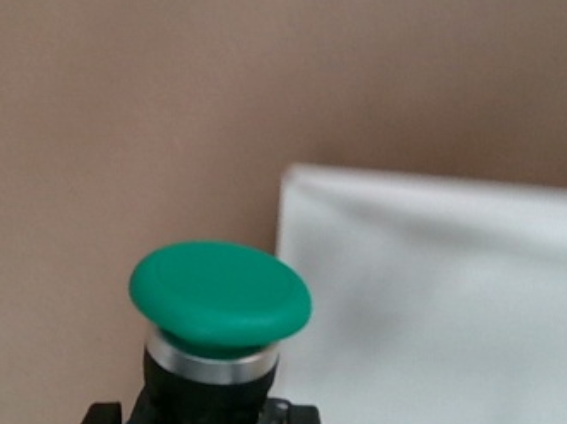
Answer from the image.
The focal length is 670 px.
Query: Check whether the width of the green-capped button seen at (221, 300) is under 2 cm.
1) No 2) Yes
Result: 1) No
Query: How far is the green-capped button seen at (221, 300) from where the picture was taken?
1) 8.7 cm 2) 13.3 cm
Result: 2) 13.3 cm
